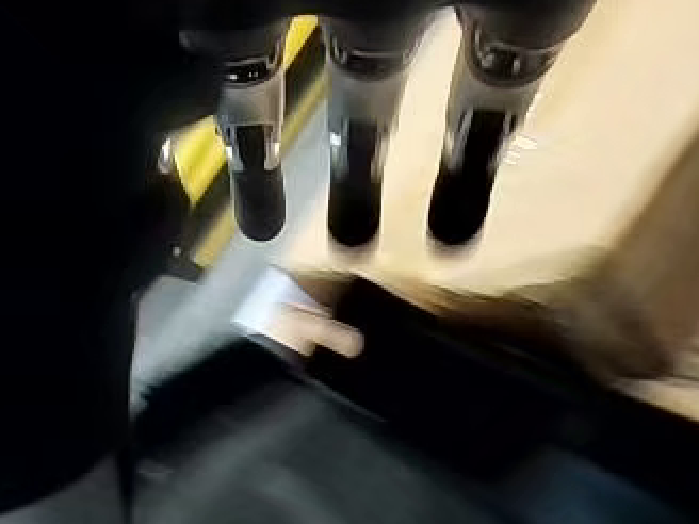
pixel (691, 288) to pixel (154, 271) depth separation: 3.4 inches
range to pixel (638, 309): 6.1 inches
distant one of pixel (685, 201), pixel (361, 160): pixel (685, 201)
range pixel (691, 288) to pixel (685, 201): 0.8 inches
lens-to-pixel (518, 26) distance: 3.5 inches
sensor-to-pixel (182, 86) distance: 2.4 inches
